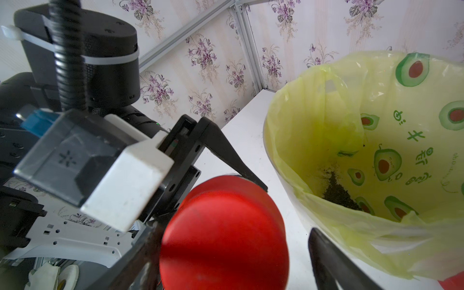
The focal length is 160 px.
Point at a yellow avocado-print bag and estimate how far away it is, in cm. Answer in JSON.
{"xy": [326, 126], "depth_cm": 35.7}
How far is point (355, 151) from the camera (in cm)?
37.2
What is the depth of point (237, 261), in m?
0.079
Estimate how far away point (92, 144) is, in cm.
6.8
